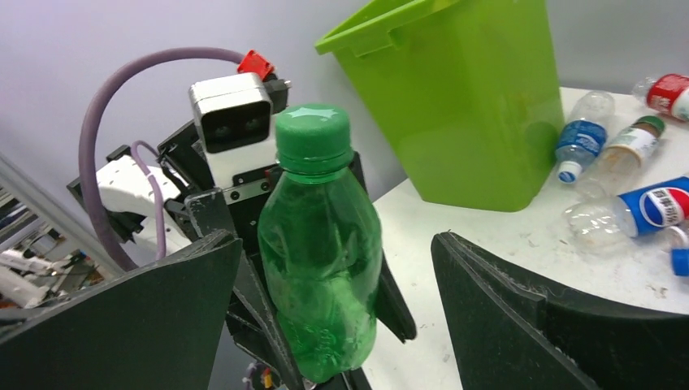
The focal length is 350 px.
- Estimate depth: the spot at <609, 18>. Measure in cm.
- Approximately 63.0 cm.
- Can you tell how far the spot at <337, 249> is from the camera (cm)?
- It's 15.5 cm away.
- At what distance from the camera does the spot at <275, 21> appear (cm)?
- 67.2 cm from the camera.
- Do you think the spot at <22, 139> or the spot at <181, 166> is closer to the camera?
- the spot at <181, 166>
